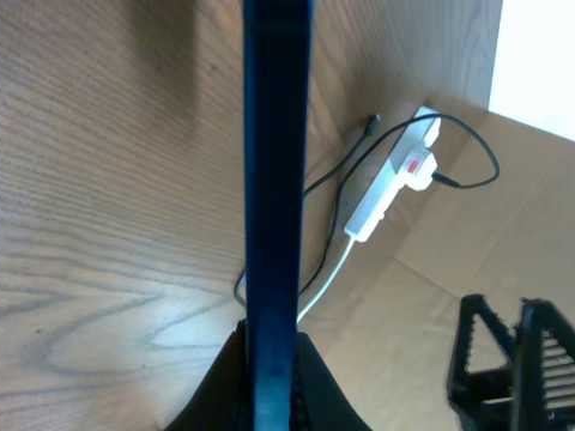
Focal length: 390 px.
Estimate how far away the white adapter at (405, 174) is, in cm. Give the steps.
Actual size ≈ 20.3 cm
Edge pixels: (364, 241), (439, 120)
Apparent size = √((439 − 364)² + (241 − 120)²) = 142 px
Distance = focal length × actual size ÷ apparent size = 390 × 20.3 ÷ 142 = 55.8 cm
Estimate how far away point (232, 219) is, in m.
0.331
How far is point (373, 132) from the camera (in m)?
0.455
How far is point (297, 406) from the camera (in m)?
0.073
